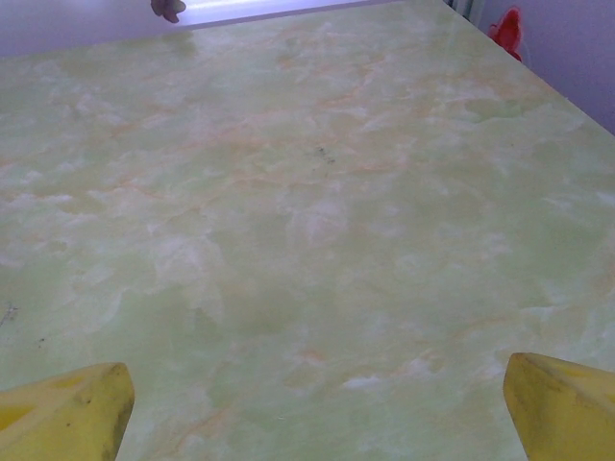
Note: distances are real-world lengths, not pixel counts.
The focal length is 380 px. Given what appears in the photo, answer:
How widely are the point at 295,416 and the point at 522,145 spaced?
0.704 feet

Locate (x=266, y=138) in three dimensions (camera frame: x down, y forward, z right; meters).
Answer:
(-0.062, 0.252, -0.029)

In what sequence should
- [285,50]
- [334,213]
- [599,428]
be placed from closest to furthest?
1. [599,428]
2. [334,213]
3. [285,50]

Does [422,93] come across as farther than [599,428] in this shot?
Yes

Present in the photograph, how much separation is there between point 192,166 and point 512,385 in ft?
0.678

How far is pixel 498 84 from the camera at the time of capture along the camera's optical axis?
0.944ft

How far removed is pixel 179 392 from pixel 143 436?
0.019 metres

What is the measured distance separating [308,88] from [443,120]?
0.105 metres

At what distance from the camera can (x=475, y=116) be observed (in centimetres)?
26.1

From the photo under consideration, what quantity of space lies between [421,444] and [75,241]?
19.4cm

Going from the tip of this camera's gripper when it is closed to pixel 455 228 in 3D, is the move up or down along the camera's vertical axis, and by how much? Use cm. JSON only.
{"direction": "up", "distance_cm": 3.8}

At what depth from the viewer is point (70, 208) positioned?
21.6cm

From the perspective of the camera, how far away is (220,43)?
1.131 ft

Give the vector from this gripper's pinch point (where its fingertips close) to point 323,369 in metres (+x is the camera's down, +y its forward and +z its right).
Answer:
(0.020, 0.061, 0.004)

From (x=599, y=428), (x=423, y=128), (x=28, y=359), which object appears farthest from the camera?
(x=423, y=128)

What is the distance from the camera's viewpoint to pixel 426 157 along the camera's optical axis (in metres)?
0.235

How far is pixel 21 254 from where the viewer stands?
0.196 m

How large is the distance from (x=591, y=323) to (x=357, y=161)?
14.5cm

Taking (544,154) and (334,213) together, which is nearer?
(334,213)

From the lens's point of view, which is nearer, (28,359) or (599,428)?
(599,428)

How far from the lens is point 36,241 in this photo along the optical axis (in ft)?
0.660

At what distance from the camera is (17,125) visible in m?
0.272

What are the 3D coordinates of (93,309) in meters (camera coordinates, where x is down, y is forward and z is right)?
(0.037, 0.174, -0.102)

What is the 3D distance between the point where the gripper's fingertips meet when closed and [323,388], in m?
0.062

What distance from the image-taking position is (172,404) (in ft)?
0.480

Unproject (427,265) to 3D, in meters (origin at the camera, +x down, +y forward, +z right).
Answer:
(0.017, 0.184, 0.058)

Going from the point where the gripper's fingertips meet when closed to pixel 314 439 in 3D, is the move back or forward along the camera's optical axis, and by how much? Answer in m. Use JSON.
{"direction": "forward", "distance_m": 0.044}
